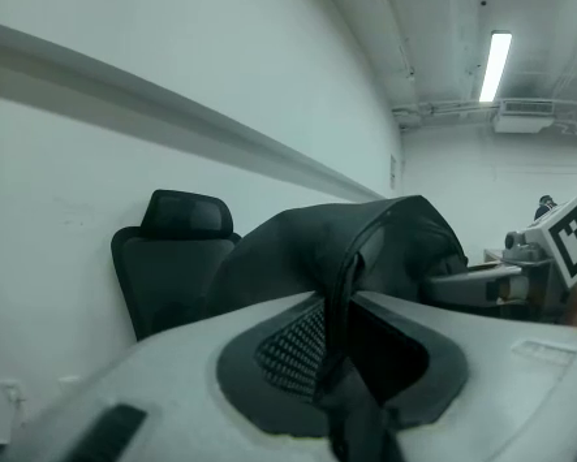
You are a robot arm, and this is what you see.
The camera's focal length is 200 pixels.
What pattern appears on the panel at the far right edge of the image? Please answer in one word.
Checkered
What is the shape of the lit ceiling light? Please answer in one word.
Rectangular
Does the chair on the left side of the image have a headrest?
Yes, the chair has a headrest above its backrest.
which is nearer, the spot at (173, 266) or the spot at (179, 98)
The spot at (179, 98).
